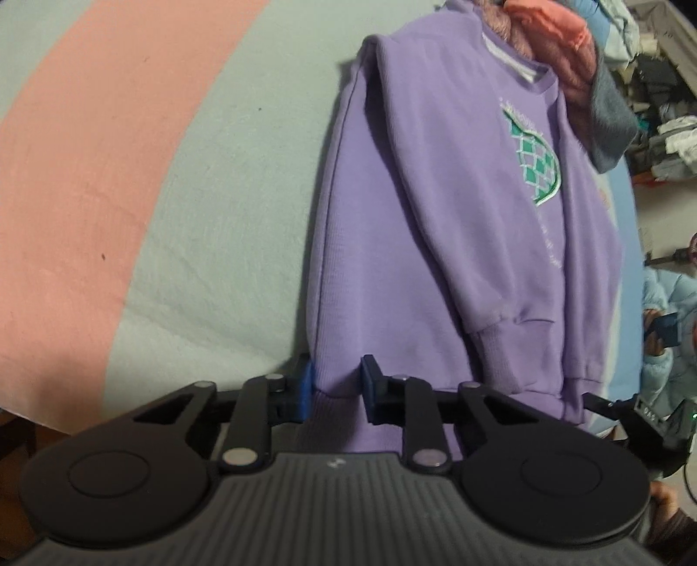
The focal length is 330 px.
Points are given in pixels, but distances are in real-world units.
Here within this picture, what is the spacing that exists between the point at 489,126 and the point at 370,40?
14.9 centimetres

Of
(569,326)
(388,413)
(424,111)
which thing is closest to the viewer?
(388,413)

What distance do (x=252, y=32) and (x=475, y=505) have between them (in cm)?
30.2

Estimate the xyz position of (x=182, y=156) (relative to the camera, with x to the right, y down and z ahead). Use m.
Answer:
(-0.093, -0.079, 0.167)

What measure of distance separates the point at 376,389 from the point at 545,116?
485 millimetres

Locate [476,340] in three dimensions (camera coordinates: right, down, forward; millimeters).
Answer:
(101, 39, 211)

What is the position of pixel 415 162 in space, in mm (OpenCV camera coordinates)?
(52, -80, 192)

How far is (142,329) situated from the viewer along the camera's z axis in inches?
5.90

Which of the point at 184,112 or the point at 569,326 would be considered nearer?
the point at 184,112

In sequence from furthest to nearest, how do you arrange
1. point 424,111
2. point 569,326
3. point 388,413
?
point 569,326
point 424,111
point 388,413

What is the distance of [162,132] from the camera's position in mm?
162

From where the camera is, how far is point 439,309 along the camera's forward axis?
201mm

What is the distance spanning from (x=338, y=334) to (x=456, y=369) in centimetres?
9.9

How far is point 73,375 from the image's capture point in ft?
0.428

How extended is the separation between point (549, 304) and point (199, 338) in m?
0.295

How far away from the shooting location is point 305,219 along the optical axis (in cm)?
19.2

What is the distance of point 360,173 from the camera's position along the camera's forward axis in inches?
7.33

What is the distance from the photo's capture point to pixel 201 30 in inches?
6.87

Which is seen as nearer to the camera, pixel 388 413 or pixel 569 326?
pixel 388 413

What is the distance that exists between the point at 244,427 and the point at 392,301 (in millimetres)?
133

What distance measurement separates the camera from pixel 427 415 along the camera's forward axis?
7.8 centimetres

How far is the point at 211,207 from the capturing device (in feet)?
0.562
